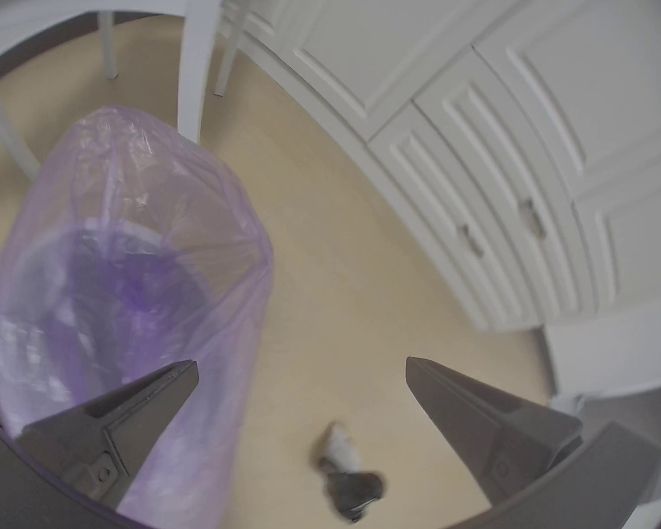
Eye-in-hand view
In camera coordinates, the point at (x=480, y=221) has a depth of 536mm.
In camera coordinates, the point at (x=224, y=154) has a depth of 445mm.
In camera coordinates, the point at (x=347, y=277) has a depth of 536mm.
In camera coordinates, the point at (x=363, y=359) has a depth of 501mm.
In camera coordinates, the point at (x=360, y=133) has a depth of 577mm.
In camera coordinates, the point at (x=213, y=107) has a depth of 457mm.
